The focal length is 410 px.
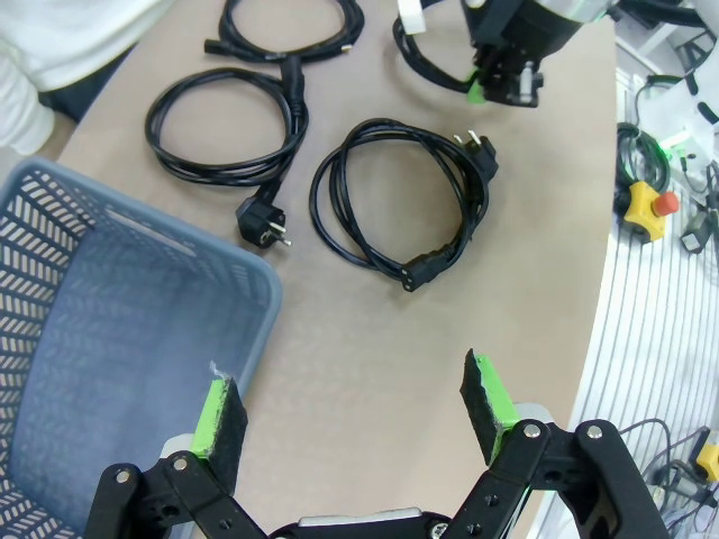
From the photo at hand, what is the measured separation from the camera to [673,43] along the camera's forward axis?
1.944m

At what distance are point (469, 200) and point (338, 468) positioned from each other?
27.7 centimetres

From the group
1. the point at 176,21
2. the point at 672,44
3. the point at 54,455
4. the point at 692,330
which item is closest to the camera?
the point at 54,455

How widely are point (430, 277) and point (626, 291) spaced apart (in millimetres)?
445

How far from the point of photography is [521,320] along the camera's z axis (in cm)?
38.0

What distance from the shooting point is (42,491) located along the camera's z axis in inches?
10.50

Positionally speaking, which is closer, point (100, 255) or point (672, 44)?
point (100, 255)

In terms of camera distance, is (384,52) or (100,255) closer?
(100,255)

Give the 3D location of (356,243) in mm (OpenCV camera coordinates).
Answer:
(-4, -29, 361)

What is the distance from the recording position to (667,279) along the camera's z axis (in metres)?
0.606

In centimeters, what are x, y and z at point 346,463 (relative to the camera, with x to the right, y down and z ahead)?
(-1.3, 16.3, 32.8)

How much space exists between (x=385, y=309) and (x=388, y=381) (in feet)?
0.209

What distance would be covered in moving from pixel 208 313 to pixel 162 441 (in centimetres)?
12.2

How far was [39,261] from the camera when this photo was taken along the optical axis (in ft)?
0.872

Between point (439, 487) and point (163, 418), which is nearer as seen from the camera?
point (163, 418)

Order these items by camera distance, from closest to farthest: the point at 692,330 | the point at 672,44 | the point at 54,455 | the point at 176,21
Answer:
the point at 54,455
the point at 176,21
the point at 692,330
the point at 672,44

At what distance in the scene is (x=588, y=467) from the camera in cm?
8.2

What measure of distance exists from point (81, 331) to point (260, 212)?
20.1 cm

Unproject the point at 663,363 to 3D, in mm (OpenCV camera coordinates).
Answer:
(534, 156, 570)

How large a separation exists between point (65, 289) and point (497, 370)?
41.6 centimetres

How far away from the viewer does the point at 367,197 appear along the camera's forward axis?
378mm

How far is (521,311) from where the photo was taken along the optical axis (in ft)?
1.253

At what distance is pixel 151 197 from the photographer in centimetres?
34.5
